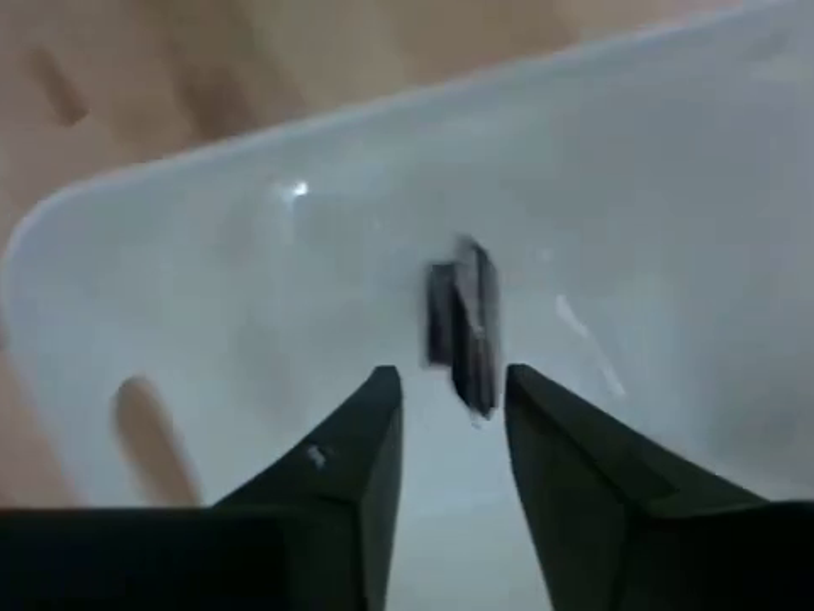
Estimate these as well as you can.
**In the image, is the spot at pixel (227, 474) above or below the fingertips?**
below

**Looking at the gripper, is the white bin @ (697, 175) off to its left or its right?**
right

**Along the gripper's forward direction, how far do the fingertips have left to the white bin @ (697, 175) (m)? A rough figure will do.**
0.07 m

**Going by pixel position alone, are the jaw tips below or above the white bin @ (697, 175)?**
below

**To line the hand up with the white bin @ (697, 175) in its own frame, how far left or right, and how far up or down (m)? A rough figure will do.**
0.07 m to the right / 0.03 m up

